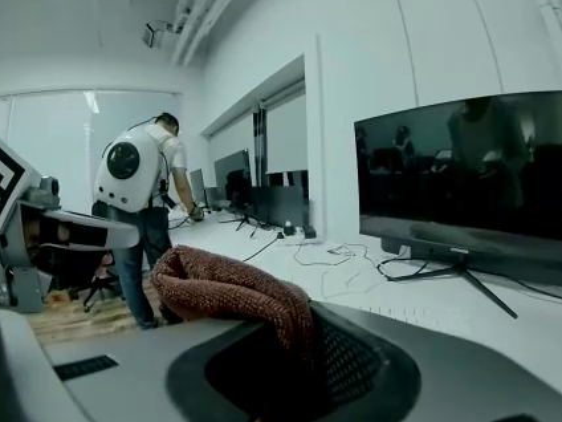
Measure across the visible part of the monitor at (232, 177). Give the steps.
Physical size ≈ 33.7 cm
Edges: (230, 154), (236, 207)
Apparent size = √((236 - 230)² + (207 - 154)²) = 53 px
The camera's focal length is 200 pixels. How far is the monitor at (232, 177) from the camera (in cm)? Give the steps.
Distance from the camera = focal length × physical size / apparent size = 200 × 33.7 / 53 = 127.2 cm
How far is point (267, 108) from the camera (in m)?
1.652
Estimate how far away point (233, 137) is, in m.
2.098
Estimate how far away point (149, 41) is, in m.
1.896
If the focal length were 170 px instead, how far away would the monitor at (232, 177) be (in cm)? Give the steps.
Distance from the camera = focal length × physical size / apparent size = 170 × 33.7 / 53 = 108.1 cm
